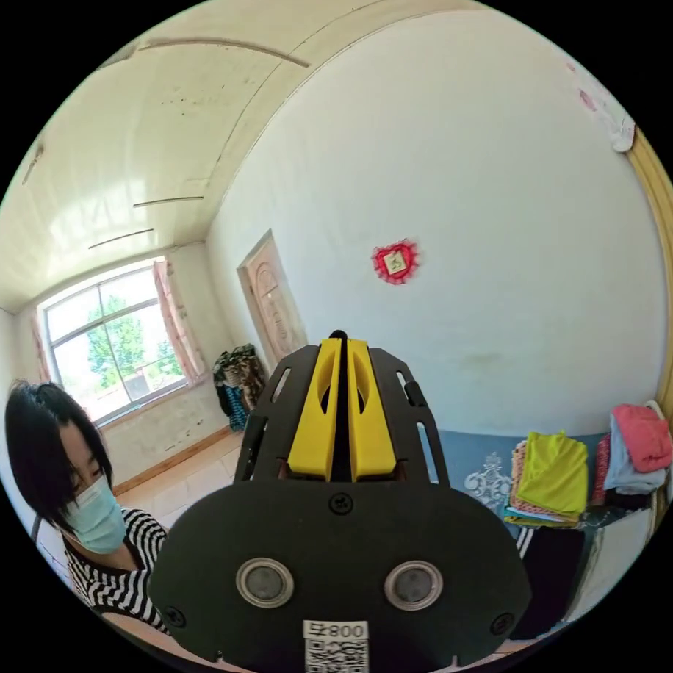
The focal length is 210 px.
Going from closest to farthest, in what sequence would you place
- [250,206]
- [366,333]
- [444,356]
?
[444,356] → [366,333] → [250,206]

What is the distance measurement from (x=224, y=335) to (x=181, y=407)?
134.7 cm

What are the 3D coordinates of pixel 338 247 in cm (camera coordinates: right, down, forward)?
(1.0, -59.0, 130.1)

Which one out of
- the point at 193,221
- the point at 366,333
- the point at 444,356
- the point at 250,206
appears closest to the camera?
the point at 444,356

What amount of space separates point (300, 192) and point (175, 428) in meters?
3.493

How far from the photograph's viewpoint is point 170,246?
105.19 inches

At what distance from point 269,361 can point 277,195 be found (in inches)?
74.54

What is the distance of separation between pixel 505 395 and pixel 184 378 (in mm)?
3790

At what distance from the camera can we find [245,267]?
2393mm

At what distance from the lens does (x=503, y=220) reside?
0.661 m

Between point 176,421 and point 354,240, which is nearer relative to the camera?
point 354,240

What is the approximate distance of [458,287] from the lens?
0.902m

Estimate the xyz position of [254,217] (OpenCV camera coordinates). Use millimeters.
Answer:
(-839, -1216, 1835)

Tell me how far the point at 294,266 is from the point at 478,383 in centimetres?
156.7

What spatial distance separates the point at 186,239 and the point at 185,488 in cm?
372.1

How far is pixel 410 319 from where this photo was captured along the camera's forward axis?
112.0cm

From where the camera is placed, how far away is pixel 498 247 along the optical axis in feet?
2.359

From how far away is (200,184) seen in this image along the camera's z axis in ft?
5.720

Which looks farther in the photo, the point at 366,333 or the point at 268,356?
the point at 268,356

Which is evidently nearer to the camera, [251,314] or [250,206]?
[250,206]

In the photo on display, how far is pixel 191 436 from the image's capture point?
8.319 feet

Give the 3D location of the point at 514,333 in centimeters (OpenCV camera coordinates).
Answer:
(84.3, -2.5, 76.2)

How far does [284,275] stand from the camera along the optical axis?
6.108 ft
